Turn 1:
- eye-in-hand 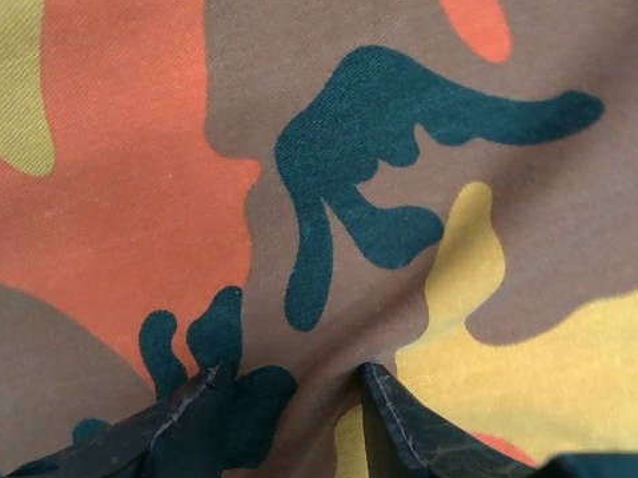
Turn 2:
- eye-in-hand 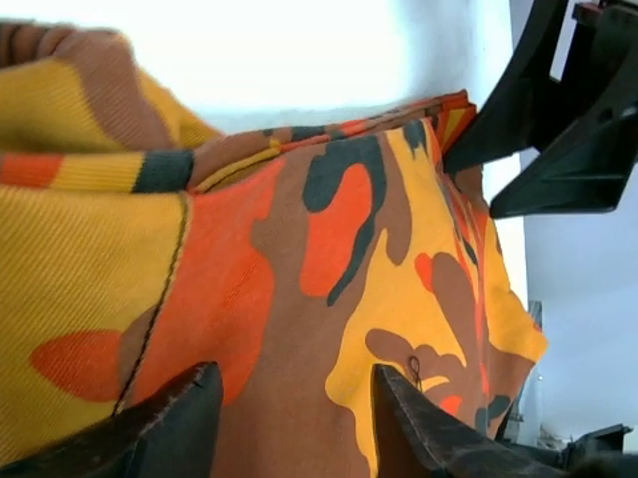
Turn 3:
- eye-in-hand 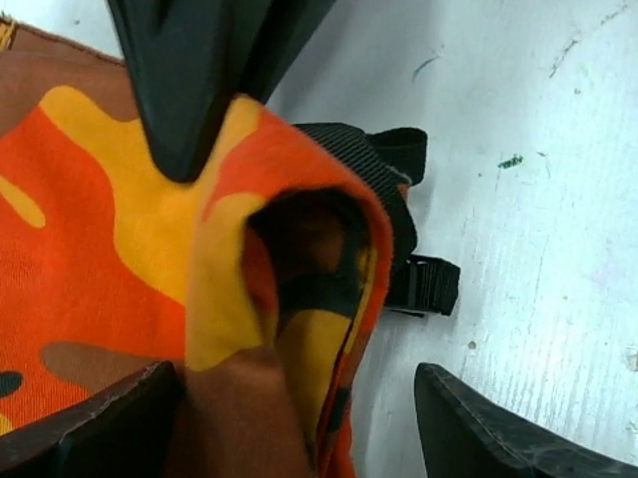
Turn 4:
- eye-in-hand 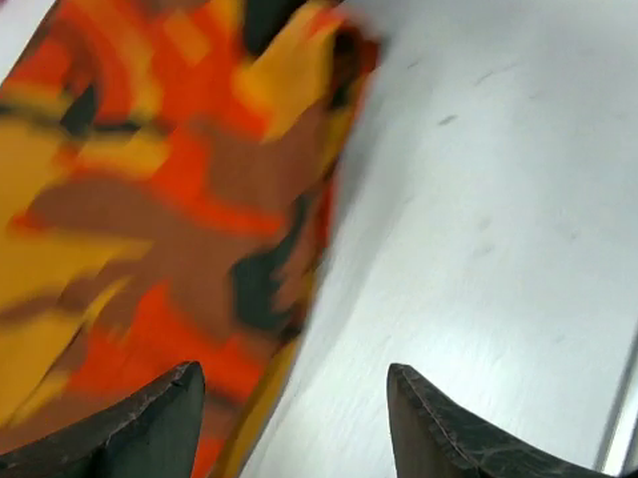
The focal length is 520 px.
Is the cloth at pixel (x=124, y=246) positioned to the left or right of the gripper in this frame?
left
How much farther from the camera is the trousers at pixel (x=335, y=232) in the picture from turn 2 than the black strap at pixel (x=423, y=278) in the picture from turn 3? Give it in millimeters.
40 mm
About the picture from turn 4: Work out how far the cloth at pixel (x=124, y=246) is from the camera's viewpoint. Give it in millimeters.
about 271 mm
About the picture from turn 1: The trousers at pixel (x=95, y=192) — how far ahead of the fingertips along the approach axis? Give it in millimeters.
about 26 mm
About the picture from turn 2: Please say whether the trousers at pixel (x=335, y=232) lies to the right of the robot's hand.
yes
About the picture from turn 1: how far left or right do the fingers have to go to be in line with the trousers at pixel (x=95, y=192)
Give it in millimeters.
50 mm to the left
